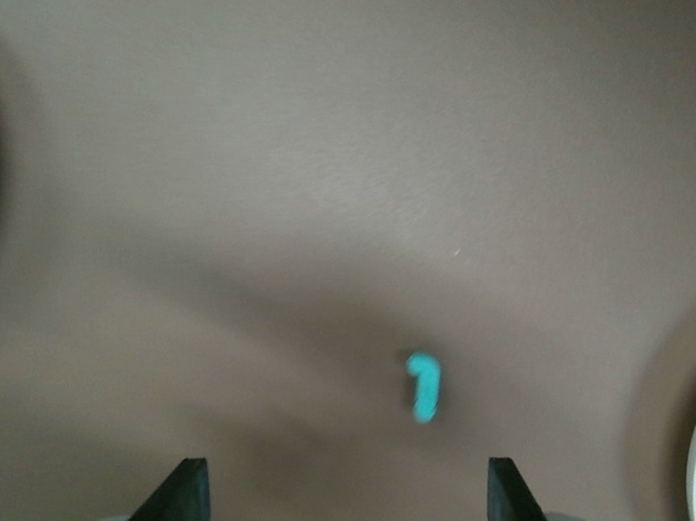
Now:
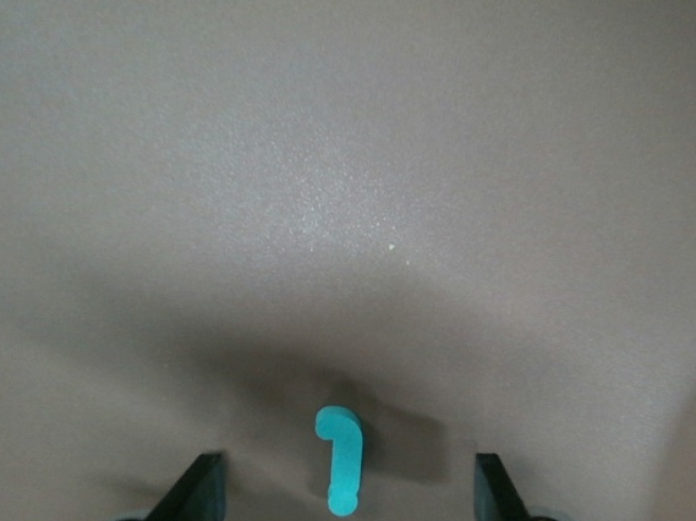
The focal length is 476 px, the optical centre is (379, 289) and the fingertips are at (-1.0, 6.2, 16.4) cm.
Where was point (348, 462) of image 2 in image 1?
[429, 389]
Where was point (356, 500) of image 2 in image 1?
[433, 413]
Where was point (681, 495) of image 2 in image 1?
[647, 412]
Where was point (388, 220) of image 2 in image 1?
[455, 234]
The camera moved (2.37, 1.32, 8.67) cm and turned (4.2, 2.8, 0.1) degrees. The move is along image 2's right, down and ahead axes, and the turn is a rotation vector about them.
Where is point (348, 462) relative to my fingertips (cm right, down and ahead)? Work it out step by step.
Match in image 1: (429, 389)
Lens distortion: small
Without the rotation = (429, 389) rotated by (-4.2, -2.8, -0.1) degrees = (406, 426)
Disparity in x = 406 − 348 = 58 px
Pixels from centre = 406 − 379 = 27 px
Depth = (focal length × move right − pixels from centre × move ahead) ÷ disparity = (476 × 2.37 − 27 × 8.67) ÷ 58 = (1128.12 − 234.09) ÷ 58 = 894.03 ÷ 58 = 15.4 cm
Right of the camera = (x − centre x) × depth ÷ focal length = (348 − 379) × 15.4 ÷ 476 = -1.0 cm
Down from the camera = (y − centre y) × depth ÷ focal length = (462 − 289) × 15.4 ÷ 476 = 5.6 cm
Offset = (right, down, depth) − fingertips = (-1.0, 5.6, 15.4) − (-1.0, 6.2, 16.4) = (0.0, -0.6, -1.0) cm
If I closed now, would that point be between the fingertips? yes
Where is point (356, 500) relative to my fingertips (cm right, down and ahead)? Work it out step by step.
Match in image 1: (433, 413)
Lens distortion: small
Without the rotation = (433, 413) rotated by (-4.2, -2.8, -0.1) degrees = (411, 450)
Disparity in x = 411 − 356 = 55 px
Pixels from centre = 411 − 379 = 32 px
Depth = (focal length × move right − pixels from centre × move ahead) ÷ disparity = (476 × 2.37 − 32 × 8.67) ÷ 55 = (1128.12 − 277.44) ÷ 55 = 850.68 ÷ 55 = 15.5 cm
Right of the camera = (x − centre x) × depth ÷ focal length = (356 − 379) × 15.5 ÷ 476 = -0.7 cm
Down from the camera = (y − centre y) × depth ÷ focal length = (500 − 289) × 15.5 ÷ 476 = 6.9 cm
Offset = (right, down, depth) − fingertips = (-0.7, 6.9, 15.5) − (-1.0, 6.2, 16.4) = (0.3, 0.7, -0.9) cm
If I closed now, would that point be between the fingertips? yes
